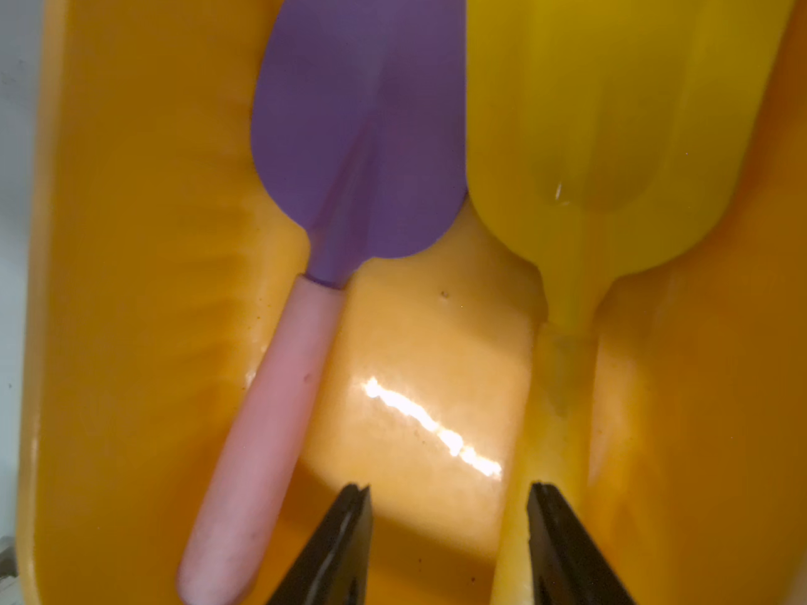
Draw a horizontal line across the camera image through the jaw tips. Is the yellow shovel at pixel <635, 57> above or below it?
above
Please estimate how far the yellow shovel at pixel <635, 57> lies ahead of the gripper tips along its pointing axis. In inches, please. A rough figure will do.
2
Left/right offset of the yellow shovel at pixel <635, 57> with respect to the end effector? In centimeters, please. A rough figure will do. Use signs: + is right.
+5
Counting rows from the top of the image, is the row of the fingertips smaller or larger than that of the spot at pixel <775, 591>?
smaller
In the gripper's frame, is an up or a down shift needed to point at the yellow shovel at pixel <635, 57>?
up
